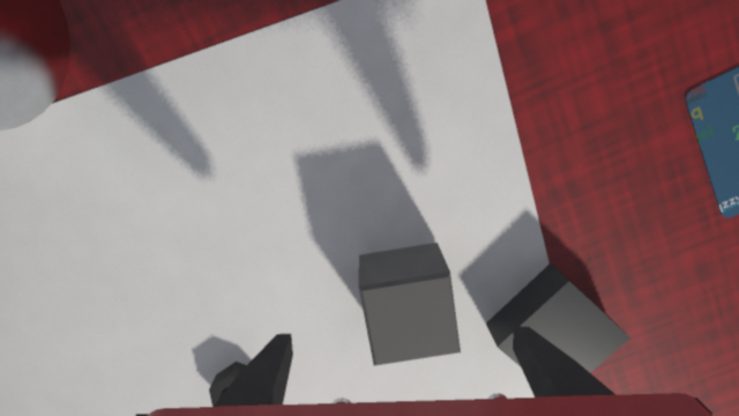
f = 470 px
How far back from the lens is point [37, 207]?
Looks like 17.9 cm.
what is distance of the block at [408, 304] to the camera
15.8 cm, roughly.
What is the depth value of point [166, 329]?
Roughly 19.4 cm.
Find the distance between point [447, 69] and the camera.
Somewhere near 16.7 cm.
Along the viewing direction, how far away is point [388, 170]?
Looks like 17.7 cm.
